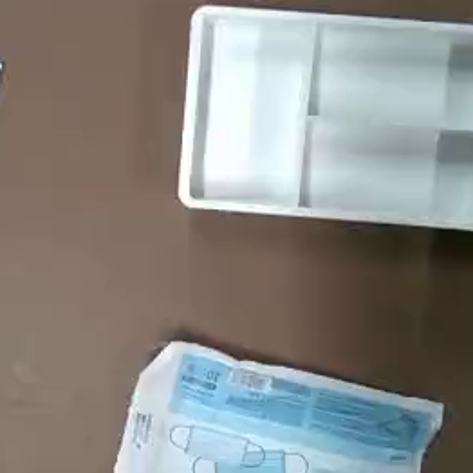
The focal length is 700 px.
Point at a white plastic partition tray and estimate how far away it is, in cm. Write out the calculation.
Position in the image: (318, 116)
Endpoints: (343, 219), (359, 16)
Apparent size = √((359 − 343)² + (219 − 16)²) = 204 px
True size ≈ 14.8 cm
Distance from the camera = focal length × true size ÷ apparent size = 700 × 14.8 ÷ 204 = 50.8 cm
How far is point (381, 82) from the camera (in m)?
0.530
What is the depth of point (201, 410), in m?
0.561
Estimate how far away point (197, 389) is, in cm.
55.9
